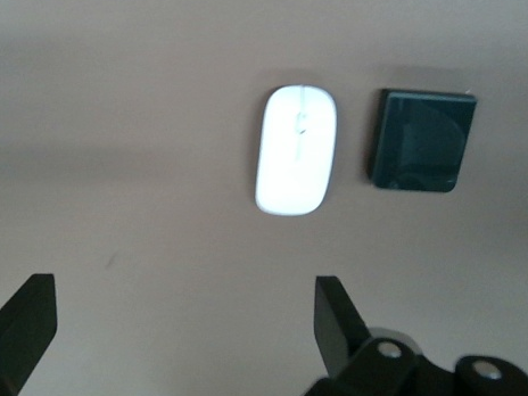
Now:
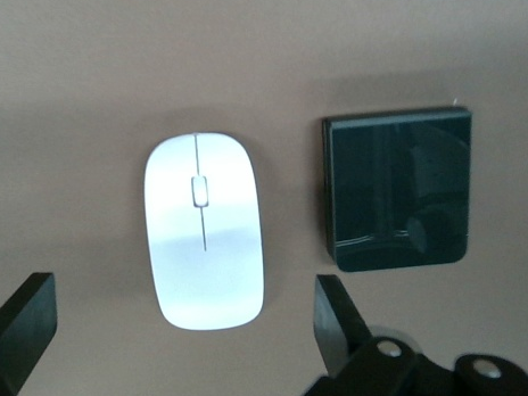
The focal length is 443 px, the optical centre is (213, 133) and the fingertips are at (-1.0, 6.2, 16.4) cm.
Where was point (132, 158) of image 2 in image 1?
[255, 96]
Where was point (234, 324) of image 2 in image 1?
[299, 213]
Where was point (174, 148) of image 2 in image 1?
[288, 93]
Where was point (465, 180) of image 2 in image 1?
[462, 144]
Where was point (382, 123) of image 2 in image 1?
[422, 98]
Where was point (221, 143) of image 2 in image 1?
[318, 94]
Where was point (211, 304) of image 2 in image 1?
[290, 195]
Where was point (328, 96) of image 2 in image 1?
[389, 75]
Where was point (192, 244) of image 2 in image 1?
[288, 155]
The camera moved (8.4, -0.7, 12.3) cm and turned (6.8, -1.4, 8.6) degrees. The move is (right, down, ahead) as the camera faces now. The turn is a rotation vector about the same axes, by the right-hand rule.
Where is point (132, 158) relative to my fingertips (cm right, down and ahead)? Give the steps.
Same point in image 1: (255, 96)
Lens distortion: small
With the camera's turn undone = (255, 96) rotated by (-6.8, 1.4, -8.6) degrees = (264, 142)
Disparity in x = 264 − 132 = 132 px
Pixels from centre = 264 − 213 = 51 px
Depth = (focal length × move right − pixels from centre × move ahead) ÷ disparity = (443 × 8.4 − 51 × 12.3) ÷ 132 = (3721.2 − 627.3) ÷ 132 = 3093.9 ÷ 132 = 23.4 cm
Right of the camera = (x − centre x) × depth ÷ focal length = (132 − 213) × 23.4 ÷ 443 = -4.3 cm
Down from the camera = (y − centre y) × depth ÷ focal length = (158 − 133) × 23.4 ÷ 443 = 1.3 cm
Offset = (right, down, depth) − fingertips = (-4.3, 1.3, 23.4) − (-1.0, 6.2, 16.4) = (-3.3, -4.9, 7.0) cm
Between the fingers? no
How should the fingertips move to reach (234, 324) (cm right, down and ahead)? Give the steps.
Same point in image 1: (299, 213)
Lens distortion: small
With the camera's turn undone = (299, 213) rotated by (-6.8, 1.4, -8.6) degrees = (328, 254)
Disparity in x = 328 − 234 = 94 px
Pixels from centre = 328 − 213 = 115 px
Depth = (focal length × move right − pixels from centre × move ahead) ÷ disparity = (443 × 8.4 − 115 × 12.3) ÷ 94 = (3721.2 − 1414.5) ÷ 94 = 2306.7 ÷ 94 = 24.5 cm
Right of the camera = (x − centre x) × depth ÷ focal length = (234 − 213) × 24.5 ÷ 443 = 1.2 cm
Down from the camera = (y − centre y) × depth ÷ focal length = (324 − 133) × 24.5 ÷ 443 = 10.6 cm
Offset = (right, down, depth) − fingertips = (1.2, 10.6, 24.5) − (-1.0, 6.2, 16.4) = (2.2, 4.4, 8.1) cm
Between the fingers? no
